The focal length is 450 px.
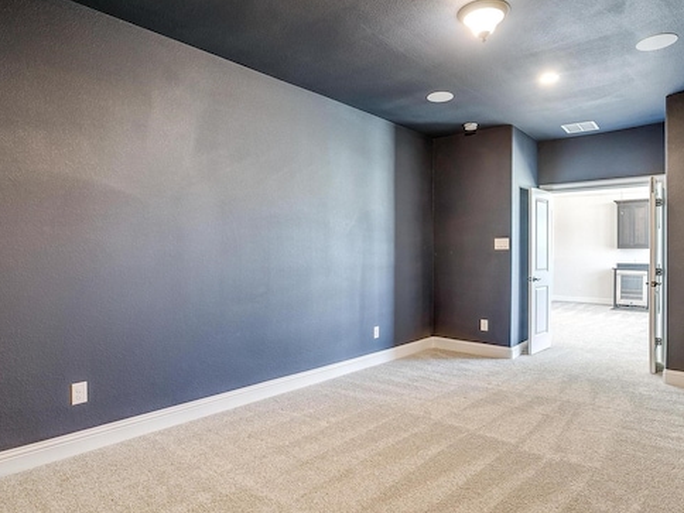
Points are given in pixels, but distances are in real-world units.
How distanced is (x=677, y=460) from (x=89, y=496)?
3.24 m

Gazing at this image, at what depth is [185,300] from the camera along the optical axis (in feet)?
10.6

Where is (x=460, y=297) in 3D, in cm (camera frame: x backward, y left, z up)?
(-552, -148, -51)

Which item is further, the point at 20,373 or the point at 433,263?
the point at 433,263

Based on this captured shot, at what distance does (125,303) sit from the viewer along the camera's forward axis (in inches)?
115

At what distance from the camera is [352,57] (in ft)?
11.0

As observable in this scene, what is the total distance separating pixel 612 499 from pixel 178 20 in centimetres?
366

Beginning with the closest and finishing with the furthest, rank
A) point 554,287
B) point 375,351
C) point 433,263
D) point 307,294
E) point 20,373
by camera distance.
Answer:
1. point 20,373
2. point 307,294
3. point 375,351
4. point 433,263
5. point 554,287

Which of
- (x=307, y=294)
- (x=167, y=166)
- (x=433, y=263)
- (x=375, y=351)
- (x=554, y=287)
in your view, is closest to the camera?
(x=167, y=166)

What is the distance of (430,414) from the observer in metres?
3.34

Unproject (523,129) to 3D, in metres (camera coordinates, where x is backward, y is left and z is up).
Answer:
(-5.25, -2.19, 1.53)

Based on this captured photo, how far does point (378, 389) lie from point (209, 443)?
1597 millimetres

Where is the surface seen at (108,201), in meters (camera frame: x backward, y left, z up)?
(-2.84, 1.46, 0.35)

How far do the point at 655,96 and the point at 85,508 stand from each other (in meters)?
5.27

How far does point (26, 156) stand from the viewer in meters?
2.54

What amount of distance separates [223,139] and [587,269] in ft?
31.0

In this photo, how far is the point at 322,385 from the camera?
4105 mm

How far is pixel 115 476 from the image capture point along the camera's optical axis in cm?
247

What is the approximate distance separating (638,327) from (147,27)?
25.7ft

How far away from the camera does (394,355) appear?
201 inches

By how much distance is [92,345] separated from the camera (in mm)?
2781

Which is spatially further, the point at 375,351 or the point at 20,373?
the point at 375,351

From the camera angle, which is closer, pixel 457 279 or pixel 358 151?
pixel 358 151
